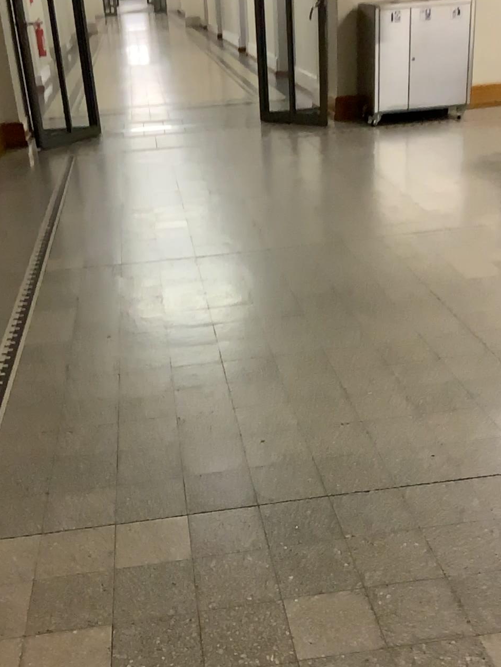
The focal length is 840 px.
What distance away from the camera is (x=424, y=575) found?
2005 mm

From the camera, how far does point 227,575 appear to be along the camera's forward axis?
6.79 ft

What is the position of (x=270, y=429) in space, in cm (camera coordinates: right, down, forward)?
(7, 31, 273)

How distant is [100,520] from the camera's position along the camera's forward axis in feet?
7.61

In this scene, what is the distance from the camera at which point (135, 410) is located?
2.92 metres

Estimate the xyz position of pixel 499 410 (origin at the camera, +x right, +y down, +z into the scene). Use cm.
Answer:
(81, 25, 273)

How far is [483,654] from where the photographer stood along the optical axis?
69.0 inches

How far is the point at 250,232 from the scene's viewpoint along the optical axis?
15.7 ft

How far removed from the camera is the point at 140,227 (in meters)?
4.97

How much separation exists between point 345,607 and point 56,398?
1503mm

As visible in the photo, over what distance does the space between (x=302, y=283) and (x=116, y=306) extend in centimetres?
87

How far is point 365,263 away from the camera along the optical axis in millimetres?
4178

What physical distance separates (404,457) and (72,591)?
1.05 metres

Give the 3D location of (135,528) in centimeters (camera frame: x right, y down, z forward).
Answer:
(-31, 53, 228)

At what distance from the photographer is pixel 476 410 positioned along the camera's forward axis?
274 cm

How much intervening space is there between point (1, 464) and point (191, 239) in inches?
91.2
